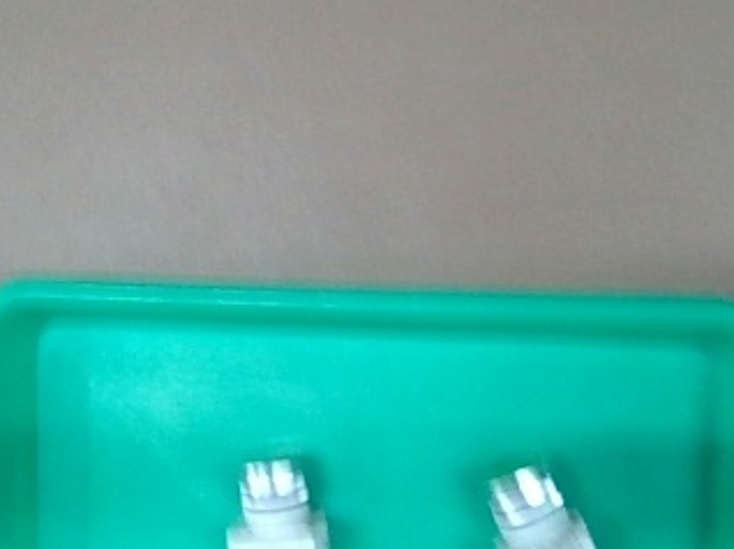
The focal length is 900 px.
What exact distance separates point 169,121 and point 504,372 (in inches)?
7.10

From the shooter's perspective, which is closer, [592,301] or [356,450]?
[592,301]

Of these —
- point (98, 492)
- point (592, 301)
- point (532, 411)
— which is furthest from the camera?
point (98, 492)

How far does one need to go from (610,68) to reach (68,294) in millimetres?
241

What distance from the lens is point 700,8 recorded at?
14.23 inches

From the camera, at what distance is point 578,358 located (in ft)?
1.205

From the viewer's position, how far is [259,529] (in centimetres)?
36.1

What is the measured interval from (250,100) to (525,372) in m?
0.164

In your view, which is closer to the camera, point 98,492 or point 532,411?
point 532,411

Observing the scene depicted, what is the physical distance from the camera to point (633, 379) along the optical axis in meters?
0.364

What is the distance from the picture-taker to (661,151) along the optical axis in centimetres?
36.4

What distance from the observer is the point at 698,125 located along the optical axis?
36.2 cm

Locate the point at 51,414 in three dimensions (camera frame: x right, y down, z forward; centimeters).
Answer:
(-14.3, 6.4, 40.1)

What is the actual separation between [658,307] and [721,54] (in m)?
0.107

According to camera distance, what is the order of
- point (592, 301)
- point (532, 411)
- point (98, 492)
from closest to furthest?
1. point (592, 301)
2. point (532, 411)
3. point (98, 492)

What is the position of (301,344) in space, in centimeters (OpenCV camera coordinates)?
(-2.8, 3.0, 38.3)

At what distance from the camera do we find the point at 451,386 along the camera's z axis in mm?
375

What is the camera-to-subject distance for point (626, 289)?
1.203 ft

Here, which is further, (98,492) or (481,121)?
(98,492)

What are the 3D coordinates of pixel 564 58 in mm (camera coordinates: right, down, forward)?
(80, -88, 369)

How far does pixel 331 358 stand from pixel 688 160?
0.549 feet

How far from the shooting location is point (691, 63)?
0.362 metres

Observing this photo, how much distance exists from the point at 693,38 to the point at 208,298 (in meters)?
0.220
